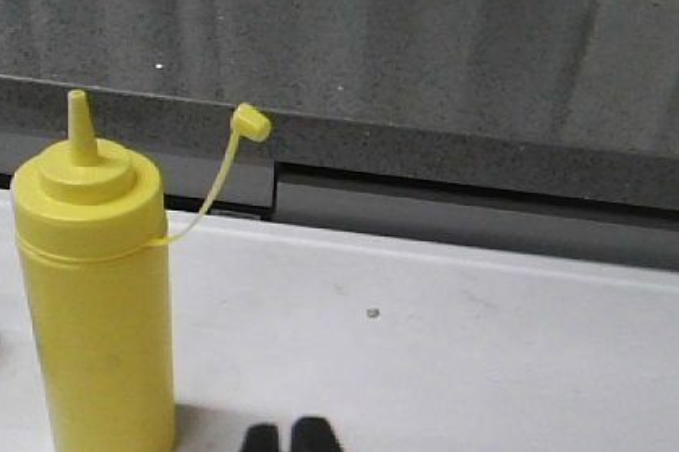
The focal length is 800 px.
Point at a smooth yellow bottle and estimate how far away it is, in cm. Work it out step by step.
Pixel: (91, 227)
Opposite edges: (28, 296), (167, 279)
Span in the image = √((167 - 28)² + (296 - 279)²) = 140 px
Real span ≈ 5.7 cm
Distance = focal length · real span / span in the image = 800 · 5.7 / 140 = 32.6 cm
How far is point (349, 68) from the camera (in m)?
0.61
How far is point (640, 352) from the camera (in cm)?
50.8
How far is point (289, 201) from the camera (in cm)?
60.5
